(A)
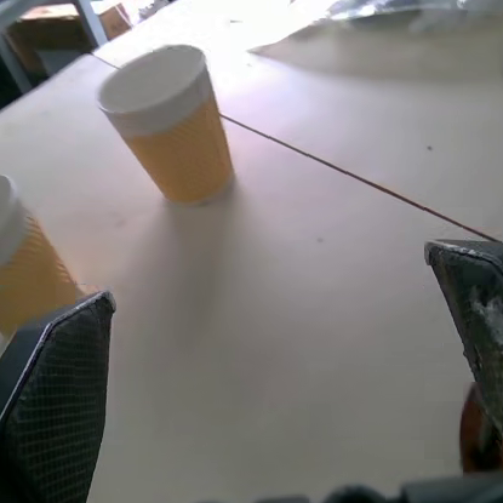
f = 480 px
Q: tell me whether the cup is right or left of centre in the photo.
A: left
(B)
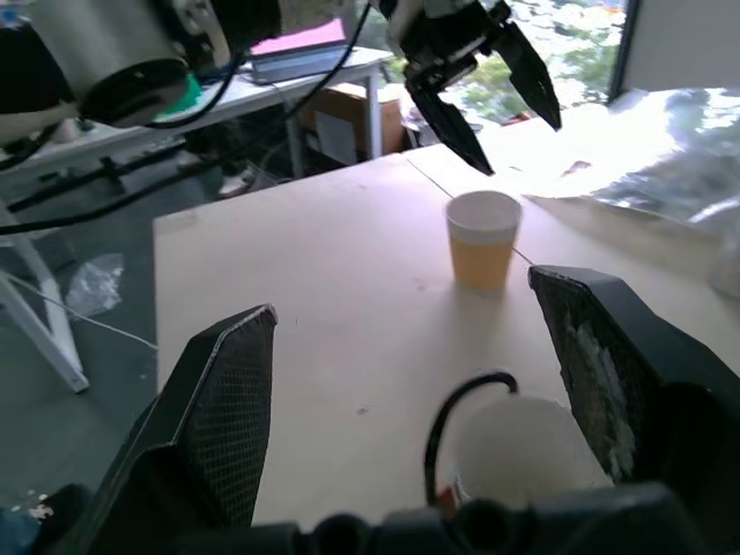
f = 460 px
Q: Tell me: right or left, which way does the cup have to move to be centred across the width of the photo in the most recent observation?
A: left
